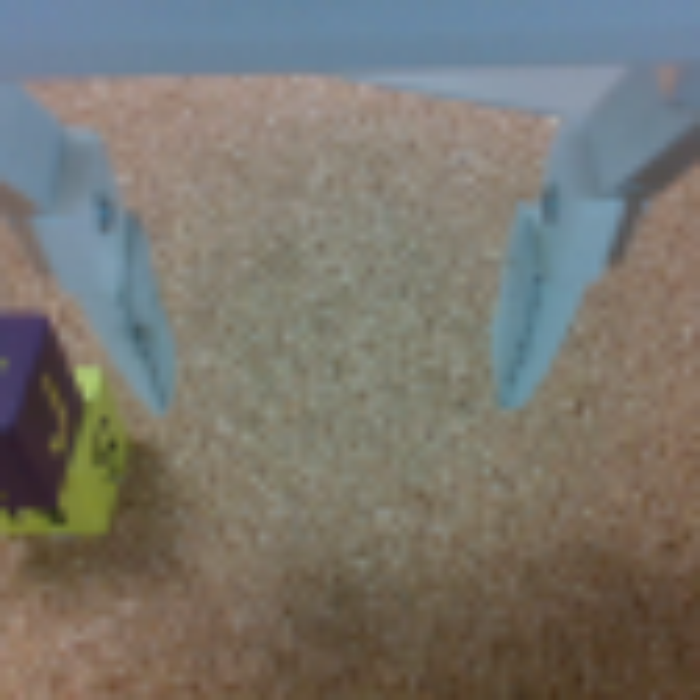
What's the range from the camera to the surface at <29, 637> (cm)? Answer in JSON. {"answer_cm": 23.7}
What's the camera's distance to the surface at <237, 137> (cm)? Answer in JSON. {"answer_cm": 37.1}
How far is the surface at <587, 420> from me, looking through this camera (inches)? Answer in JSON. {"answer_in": 11.0}
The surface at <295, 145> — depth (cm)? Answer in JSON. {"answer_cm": 36.7}
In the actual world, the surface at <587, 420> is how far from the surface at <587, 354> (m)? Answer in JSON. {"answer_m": 0.027}
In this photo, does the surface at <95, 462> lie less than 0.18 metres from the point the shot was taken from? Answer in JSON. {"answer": false}
